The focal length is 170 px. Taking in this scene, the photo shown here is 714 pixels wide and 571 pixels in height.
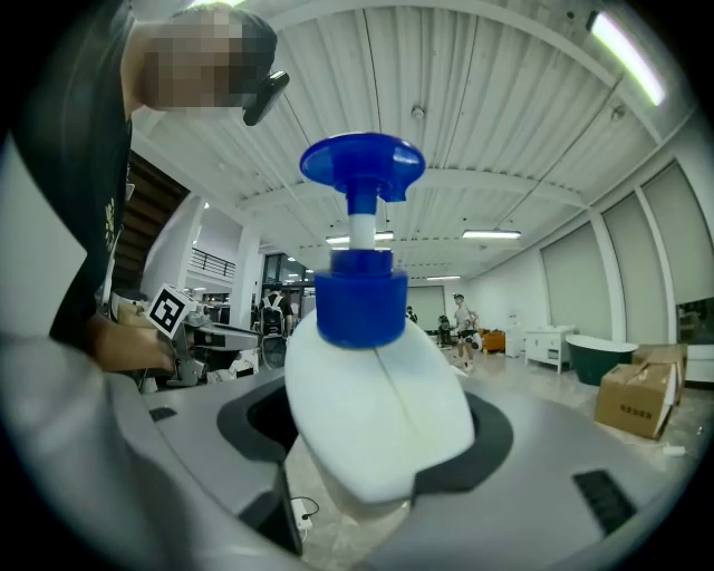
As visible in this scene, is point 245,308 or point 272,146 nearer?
point 272,146

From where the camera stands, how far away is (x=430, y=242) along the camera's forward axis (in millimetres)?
3455

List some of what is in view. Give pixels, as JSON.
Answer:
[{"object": "bottle", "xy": [377, 413]}]

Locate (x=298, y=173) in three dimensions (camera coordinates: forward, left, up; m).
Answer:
(1.766, 0.768, 1.368)

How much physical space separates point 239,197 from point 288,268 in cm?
681.9

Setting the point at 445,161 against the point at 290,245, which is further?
the point at 290,245

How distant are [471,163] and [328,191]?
1.743 metres

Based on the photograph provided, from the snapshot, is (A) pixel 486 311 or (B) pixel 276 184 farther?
(A) pixel 486 311

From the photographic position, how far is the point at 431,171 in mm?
1671

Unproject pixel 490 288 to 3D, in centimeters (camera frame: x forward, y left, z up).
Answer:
(466.3, -416.6, -10.1)

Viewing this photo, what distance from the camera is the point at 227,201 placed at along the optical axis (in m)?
1.831

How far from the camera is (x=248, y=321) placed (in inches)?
86.02

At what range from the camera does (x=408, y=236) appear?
3.407 metres

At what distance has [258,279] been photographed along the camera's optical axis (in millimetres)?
8452

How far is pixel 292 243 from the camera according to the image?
11.781ft

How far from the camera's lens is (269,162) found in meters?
1.358

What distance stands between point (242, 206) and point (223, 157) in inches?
32.34

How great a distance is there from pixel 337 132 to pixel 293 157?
1.908ft
